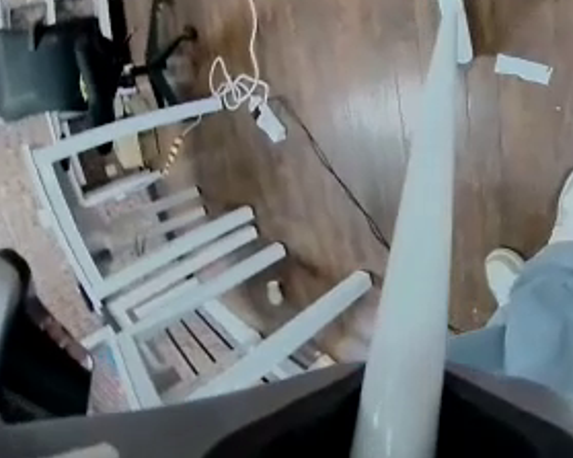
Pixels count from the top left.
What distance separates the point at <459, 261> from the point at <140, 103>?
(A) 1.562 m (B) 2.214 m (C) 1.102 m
B
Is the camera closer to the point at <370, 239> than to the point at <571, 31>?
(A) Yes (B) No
B
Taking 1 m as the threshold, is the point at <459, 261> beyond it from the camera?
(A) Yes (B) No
B
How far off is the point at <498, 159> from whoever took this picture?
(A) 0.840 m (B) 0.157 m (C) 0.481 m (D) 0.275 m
C
